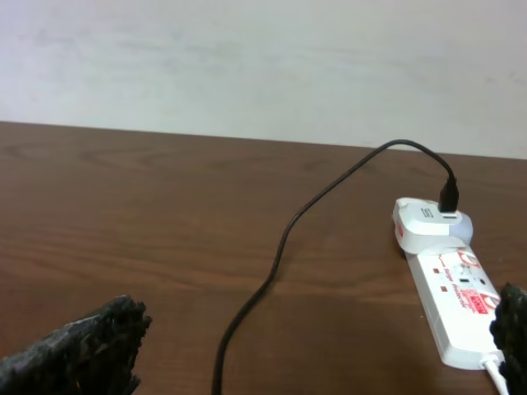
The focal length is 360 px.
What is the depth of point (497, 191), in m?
0.508
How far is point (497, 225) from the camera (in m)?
0.433
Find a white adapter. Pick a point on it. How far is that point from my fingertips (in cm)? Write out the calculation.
Where the fingertips would meet: pixel (307, 326), depth ≈ 9.5 cm
White adapter: pixel (459, 296), depth ≈ 28.9 cm
Forward = object depth - fingertip depth = 28.9 - 9.5 = 19.4 cm
Right of the fingertips ≈ 12.3 cm
Down from the fingertips ≈ 4.7 cm
Straight-line distance = √(forward² + right² + down²) = √(19.4² + 12.3² + 4.7²) = 23.4 cm
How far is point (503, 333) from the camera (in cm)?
9.1
